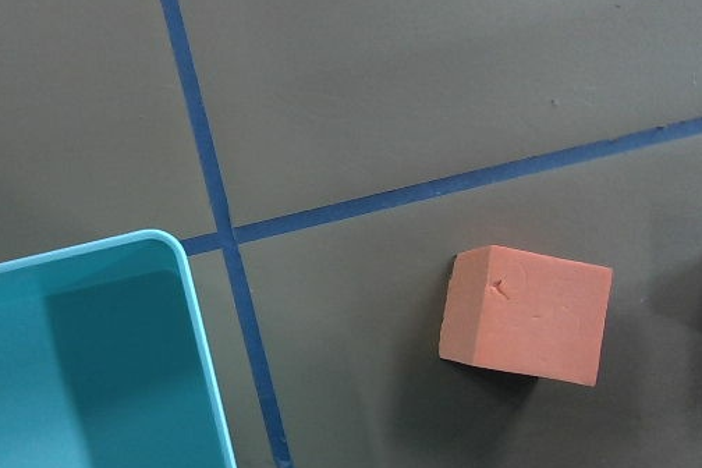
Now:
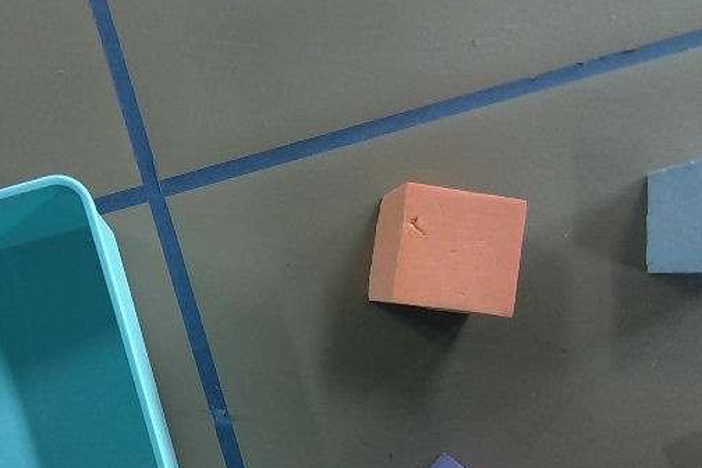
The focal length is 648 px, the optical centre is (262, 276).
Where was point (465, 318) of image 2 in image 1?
[537, 380]
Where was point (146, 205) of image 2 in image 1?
[219, 252]
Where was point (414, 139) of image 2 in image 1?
[490, 197]
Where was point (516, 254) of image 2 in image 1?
[600, 321]
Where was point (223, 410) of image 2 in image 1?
[287, 462]
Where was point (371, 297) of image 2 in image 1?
[442, 355]
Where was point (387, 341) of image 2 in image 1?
[456, 400]
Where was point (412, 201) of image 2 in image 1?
[496, 264]
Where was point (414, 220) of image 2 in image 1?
[497, 284]
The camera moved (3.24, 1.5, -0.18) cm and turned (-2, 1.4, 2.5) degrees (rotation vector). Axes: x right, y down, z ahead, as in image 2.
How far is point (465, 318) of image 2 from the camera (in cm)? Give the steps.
Same point in image 1: (537, 380)
Lens distortion: small
Without the rotation = (537, 380) rotated by (2, -1.4, -2.5) degrees = (521, 344)
Parallax in x = 521 - 465 = 56 px
Pixels from centre = 521 - 262 = 259 px
Depth = (focal length · move right - pixels from centre · move ahead) / parallax = (648 · 3.24 - 259 · (-0.18)) / 56 = (2099.52 - (-46.62)) / 56 = 2146.14 / 56 = 38.3 cm
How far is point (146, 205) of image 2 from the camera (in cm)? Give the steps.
Same point in image 1: (219, 252)
Lens distortion: small
Without the rotation = (219, 252) rotated by (2, -1.4, -2.5) degrees = (201, 232)
Parallax in x = 201 - 146 = 55 px
Pixels from centre = 201 - 262 = -61 px
Depth = (focal length · move right - pixels from centre · move ahead) / parallax = (648 · 3.24 - (-61) · (-0.18)) / 55 = (2099.52 - 10.98) / 55 = 2088.54 / 55 = 38.0 cm
